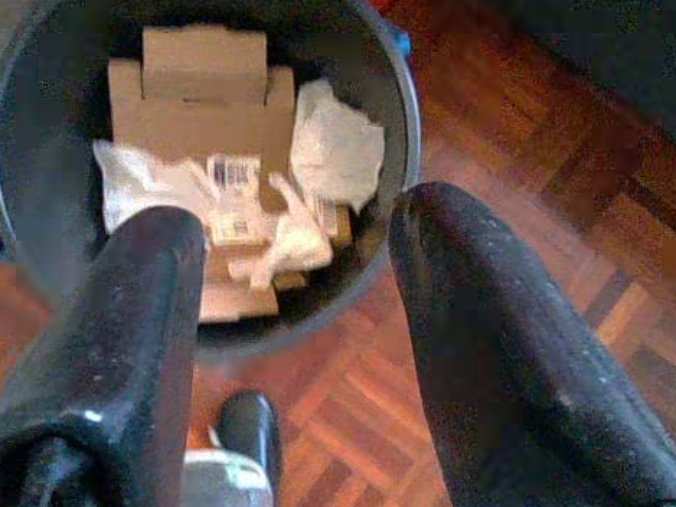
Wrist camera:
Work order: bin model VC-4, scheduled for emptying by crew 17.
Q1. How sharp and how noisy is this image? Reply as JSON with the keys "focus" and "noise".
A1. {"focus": "somewhat blurry", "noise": "grainy"}

Q2. Is pixel (255, 88) further away from the camera than pixel (444, 91)?
A2. No.

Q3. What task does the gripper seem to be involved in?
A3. It seems to be reaching into or dropping something into a bin that holds cardboard and crumpled paper.

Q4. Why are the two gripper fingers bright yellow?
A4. The gripper fingers aren't yellow; they are black and shiny.

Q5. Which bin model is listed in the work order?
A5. Model VC-4

